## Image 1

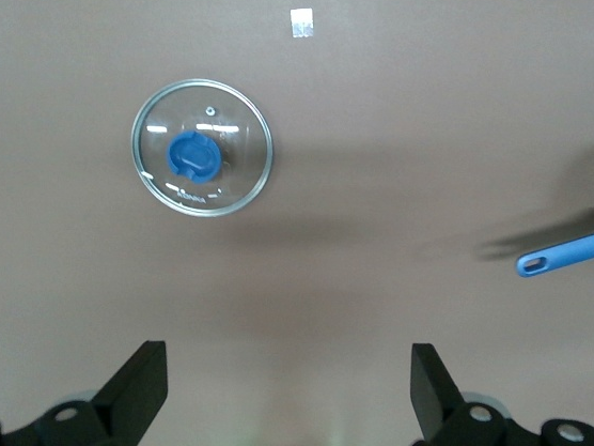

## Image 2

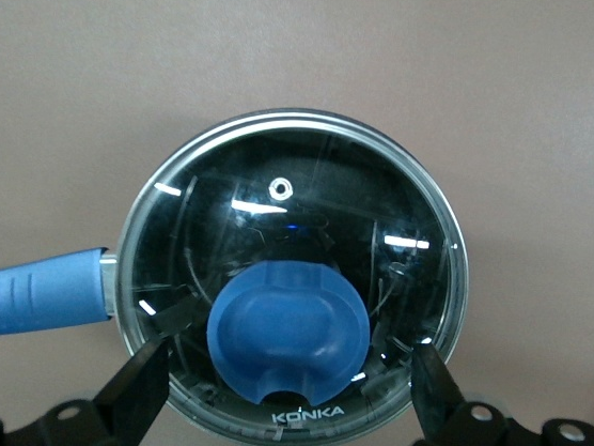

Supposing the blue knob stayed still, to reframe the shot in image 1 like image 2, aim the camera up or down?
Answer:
up
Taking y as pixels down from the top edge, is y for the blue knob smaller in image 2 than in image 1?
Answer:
no
